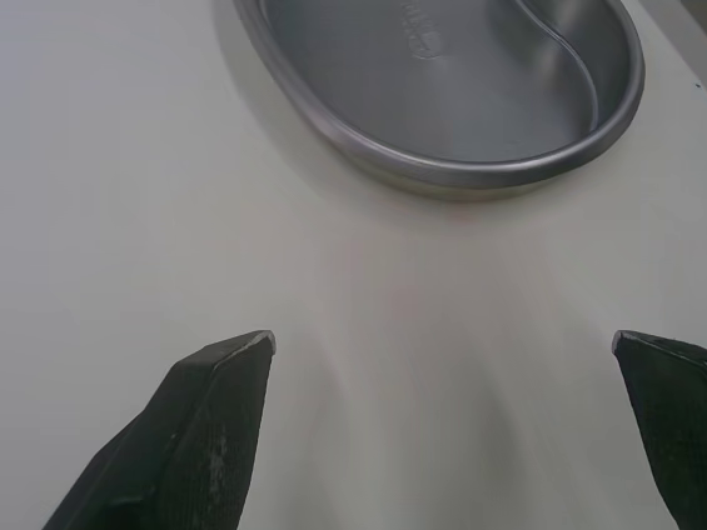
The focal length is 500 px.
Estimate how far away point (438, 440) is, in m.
0.13
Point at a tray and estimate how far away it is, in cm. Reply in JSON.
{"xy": [463, 94], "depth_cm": 16.5}
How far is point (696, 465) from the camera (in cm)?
7.4
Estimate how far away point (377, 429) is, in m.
0.13
